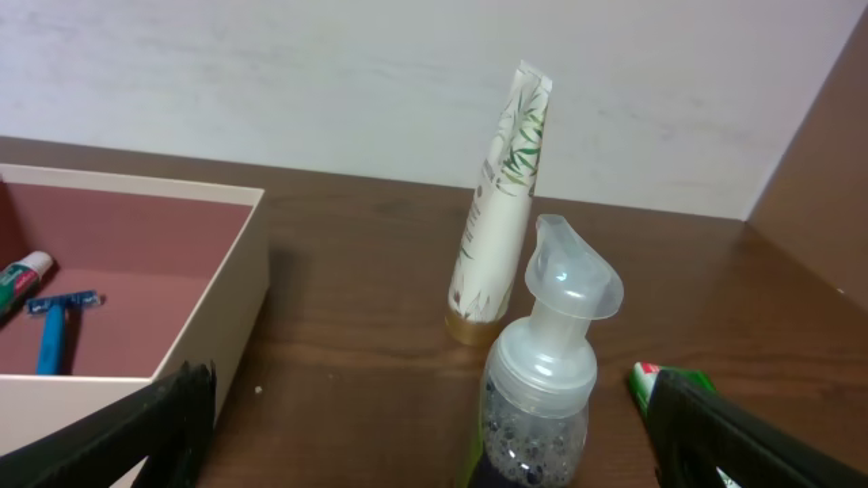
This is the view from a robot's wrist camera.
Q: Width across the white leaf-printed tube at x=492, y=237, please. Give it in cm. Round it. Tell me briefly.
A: Approximately 4 cm.
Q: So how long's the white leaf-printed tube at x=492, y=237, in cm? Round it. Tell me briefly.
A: around 21 cm
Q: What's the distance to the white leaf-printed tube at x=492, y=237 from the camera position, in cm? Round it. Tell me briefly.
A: 30 cm.
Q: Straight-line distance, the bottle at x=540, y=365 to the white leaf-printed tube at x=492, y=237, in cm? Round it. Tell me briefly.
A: Around 15 cm, point to point.
